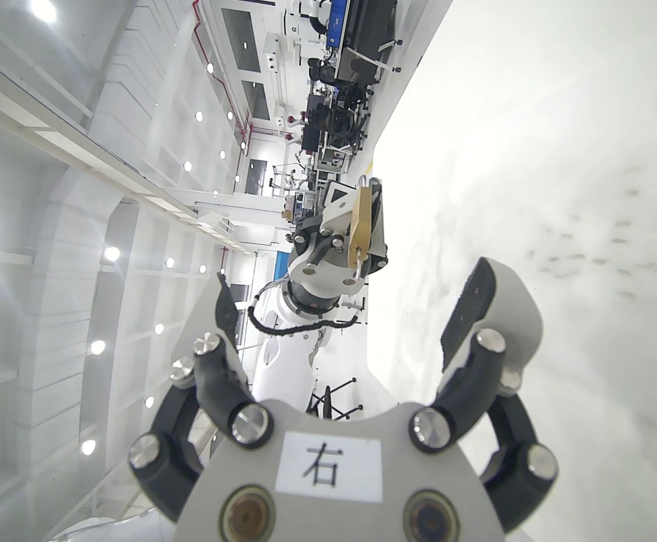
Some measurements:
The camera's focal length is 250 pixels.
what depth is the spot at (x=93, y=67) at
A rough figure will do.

about 2.4 m

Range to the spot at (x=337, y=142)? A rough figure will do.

about 4.6 m

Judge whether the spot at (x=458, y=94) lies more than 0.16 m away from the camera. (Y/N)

Y

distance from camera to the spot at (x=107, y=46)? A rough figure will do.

about 2.5 m

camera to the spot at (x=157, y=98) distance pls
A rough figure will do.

about 3.3 m

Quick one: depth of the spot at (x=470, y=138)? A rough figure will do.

about 0.3 m

